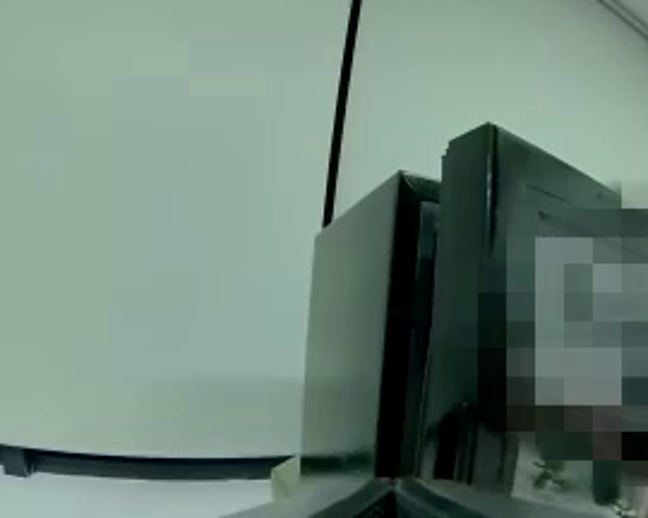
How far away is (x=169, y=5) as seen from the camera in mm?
901

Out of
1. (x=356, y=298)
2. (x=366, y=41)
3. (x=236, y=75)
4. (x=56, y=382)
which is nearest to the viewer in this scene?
(x=356, y=298)

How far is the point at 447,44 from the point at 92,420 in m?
1.523

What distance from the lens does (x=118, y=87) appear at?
2.836 ft

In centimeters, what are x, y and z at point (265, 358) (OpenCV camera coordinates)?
(-15.3, 24.9, 89.9)

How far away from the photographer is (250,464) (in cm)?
88.5

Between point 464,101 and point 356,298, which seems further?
point 464,101

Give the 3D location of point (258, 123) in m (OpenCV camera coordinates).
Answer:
(-0.176, -0.354, 0.941)

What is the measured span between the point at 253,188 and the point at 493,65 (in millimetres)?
942

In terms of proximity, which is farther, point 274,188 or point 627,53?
point 627,53

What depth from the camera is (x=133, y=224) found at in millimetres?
854

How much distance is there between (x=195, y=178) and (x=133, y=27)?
0.472m

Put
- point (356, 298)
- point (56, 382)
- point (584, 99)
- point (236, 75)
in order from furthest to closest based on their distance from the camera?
1. point (584, 99)
2. point (236, 75)
3. point (56, 382)
4. point (356, 298)

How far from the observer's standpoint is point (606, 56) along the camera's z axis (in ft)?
4.226

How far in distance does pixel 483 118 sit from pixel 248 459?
1.268m

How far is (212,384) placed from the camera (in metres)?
0.865

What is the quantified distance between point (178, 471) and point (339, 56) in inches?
48.76

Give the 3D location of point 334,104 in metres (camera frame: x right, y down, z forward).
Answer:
(0.022, -0.435, 0.995)

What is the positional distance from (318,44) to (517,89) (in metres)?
0.721

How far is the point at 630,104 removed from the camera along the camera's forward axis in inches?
51.00

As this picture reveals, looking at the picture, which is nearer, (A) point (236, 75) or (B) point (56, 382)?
(B) point (56, 382)

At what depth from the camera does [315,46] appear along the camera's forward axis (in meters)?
0.993

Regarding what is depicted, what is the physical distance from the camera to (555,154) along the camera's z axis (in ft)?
3.810
